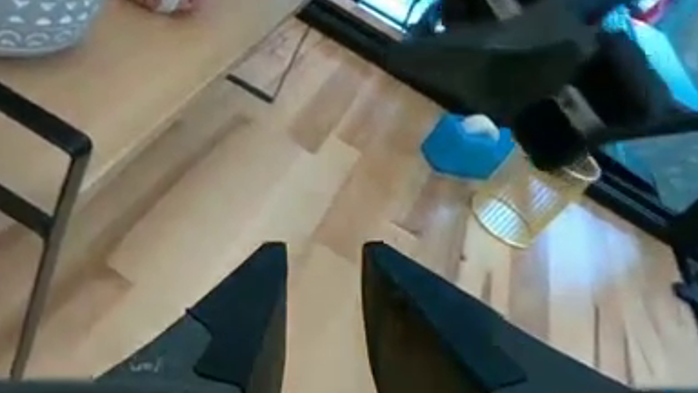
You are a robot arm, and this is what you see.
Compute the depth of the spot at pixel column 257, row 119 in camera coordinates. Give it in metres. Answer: 0.556 metres.
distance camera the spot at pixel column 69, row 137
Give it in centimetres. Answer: 17.8 centimetres.
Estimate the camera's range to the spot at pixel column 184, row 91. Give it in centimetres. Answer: 28.7 centimetres.
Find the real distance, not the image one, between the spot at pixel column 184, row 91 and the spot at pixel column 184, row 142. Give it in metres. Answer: 0.204 metres.
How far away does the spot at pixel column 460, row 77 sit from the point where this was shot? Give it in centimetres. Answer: 24.6 centimetres.
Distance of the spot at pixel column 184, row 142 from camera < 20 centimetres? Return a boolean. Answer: False
